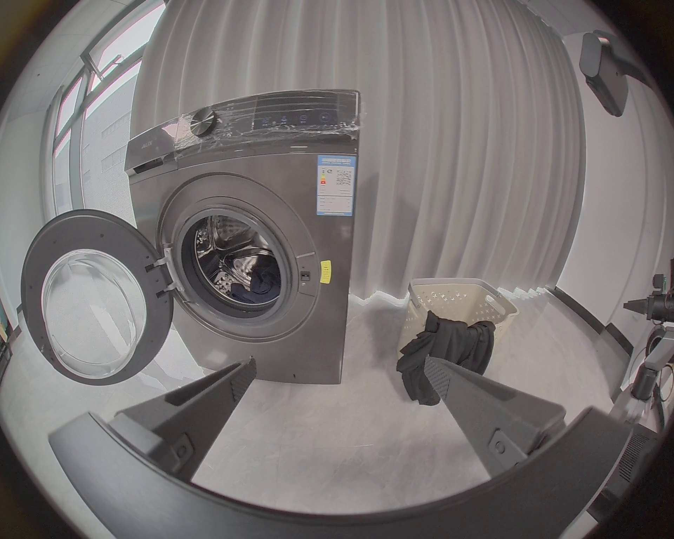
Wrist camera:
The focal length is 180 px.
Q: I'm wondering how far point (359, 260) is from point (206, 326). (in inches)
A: 30.8
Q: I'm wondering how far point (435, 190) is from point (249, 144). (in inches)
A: 35.8
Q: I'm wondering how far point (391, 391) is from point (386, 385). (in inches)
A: 1.1
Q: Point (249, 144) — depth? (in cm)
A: 27.0
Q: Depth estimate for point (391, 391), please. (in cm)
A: 58.3
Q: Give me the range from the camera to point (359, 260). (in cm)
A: 100.4
